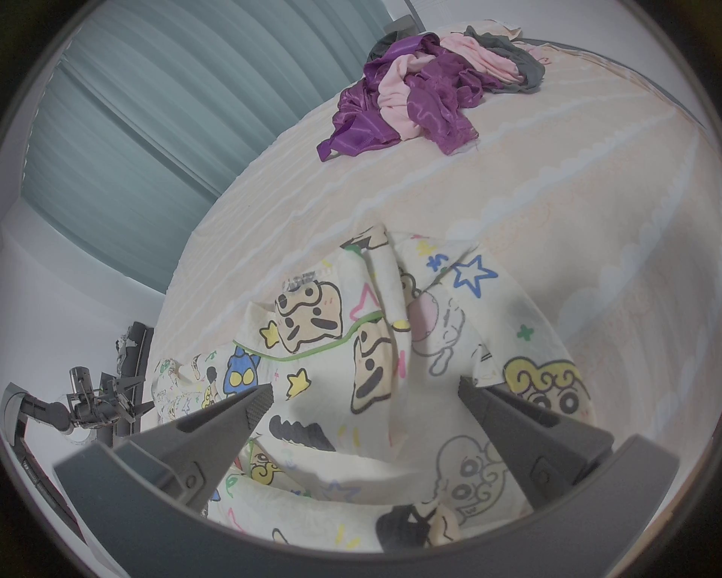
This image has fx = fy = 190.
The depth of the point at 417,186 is 6 inches.
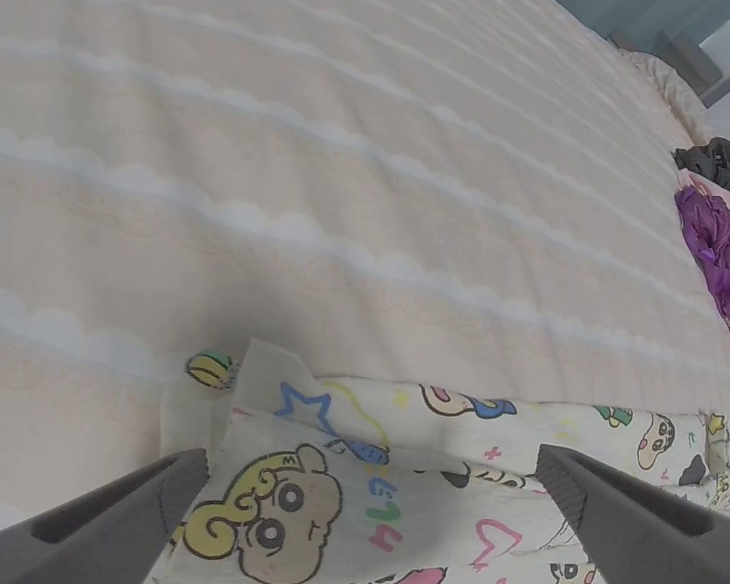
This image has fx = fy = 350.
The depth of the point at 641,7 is 38 inches.
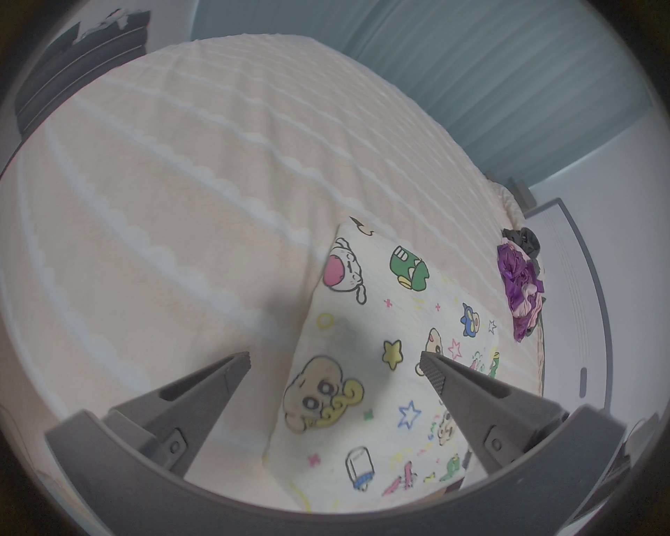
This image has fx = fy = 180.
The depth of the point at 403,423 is 4 inches.
